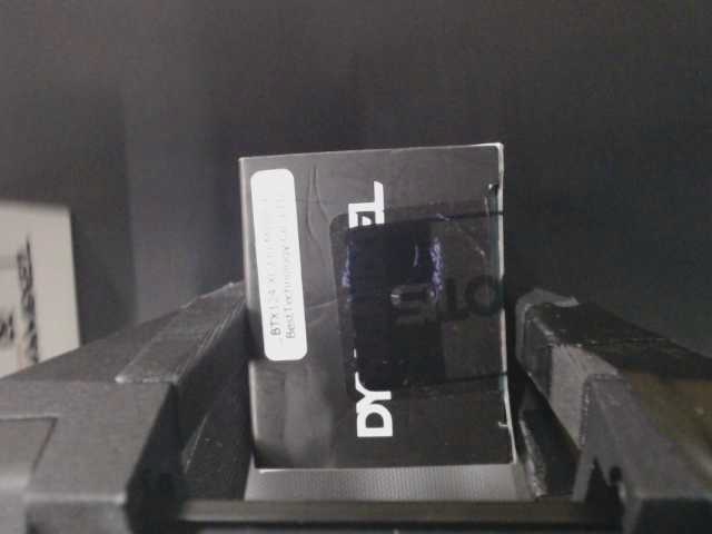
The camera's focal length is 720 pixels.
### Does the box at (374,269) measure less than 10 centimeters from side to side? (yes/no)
Yes

